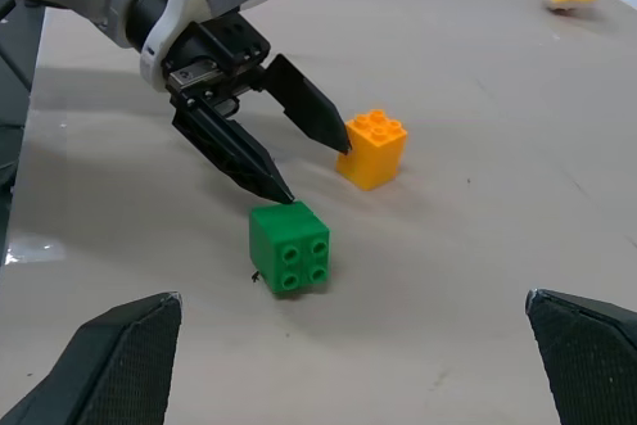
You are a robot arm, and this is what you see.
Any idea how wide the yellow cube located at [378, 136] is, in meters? 0.033
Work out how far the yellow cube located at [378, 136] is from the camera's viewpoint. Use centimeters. 30.6
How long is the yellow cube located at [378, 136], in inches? 1.9
